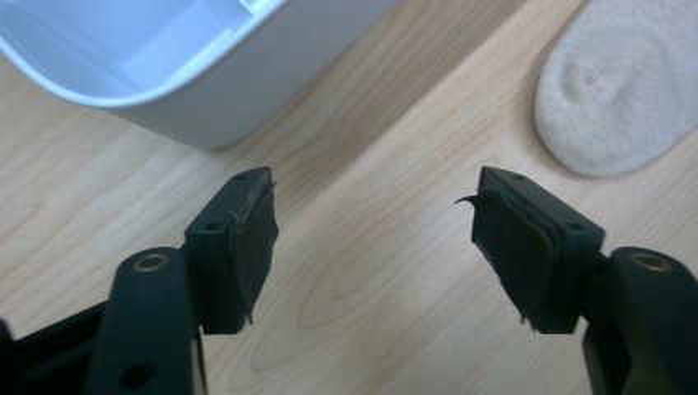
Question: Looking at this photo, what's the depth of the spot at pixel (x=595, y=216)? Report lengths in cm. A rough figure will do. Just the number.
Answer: 17

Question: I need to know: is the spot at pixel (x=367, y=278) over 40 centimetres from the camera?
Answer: No.

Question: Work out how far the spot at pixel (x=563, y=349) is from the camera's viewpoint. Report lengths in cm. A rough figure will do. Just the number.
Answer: 17

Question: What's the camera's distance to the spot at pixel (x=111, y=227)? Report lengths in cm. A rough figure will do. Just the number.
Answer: 18

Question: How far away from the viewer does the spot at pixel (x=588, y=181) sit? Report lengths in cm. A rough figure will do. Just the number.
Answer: 17

